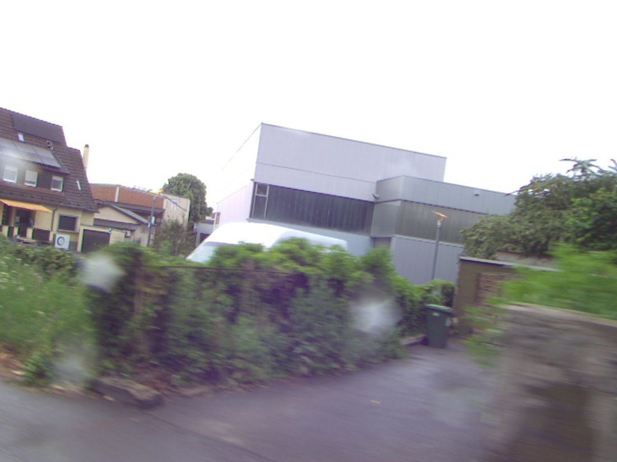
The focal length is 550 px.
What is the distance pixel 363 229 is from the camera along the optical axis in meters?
49.1

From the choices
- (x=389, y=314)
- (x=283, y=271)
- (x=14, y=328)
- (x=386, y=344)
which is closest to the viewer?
(x=14, y=328)

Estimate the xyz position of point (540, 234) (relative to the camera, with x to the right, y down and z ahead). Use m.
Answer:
(10.27, 0.21, 25.49)

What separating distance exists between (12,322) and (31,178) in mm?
42484

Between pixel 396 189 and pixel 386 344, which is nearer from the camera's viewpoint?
pixel 386 344

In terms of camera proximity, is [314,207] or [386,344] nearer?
[386,344]

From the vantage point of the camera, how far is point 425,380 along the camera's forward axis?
359 inches

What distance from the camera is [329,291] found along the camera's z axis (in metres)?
9.10

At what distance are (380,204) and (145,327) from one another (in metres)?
44.1

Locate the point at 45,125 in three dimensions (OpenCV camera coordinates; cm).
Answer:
(-2315, -895, 4790)

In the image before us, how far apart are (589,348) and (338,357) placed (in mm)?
5627

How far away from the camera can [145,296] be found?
5.35 m

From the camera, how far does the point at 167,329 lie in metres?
5.80

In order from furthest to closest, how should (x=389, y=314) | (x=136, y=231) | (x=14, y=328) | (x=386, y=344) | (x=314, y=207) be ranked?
(x=136, y=231)
(x=314, y=207)
(x=389, y=314)
(x=386, y=344)
(x=14, y=328)

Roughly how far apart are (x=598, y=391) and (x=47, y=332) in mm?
5456

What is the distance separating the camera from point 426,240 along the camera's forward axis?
44795 millimetres

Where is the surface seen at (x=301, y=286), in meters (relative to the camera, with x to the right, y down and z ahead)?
(-0.11, 0.87, 8.81)

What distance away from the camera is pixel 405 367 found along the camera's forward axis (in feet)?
33.9

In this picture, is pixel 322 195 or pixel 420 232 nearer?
pixel 420 232

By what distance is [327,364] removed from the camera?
8.32 m

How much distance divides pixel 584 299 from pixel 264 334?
373 centimetres

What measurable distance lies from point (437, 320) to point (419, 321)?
1149mm

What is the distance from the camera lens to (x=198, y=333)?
6.02 meters
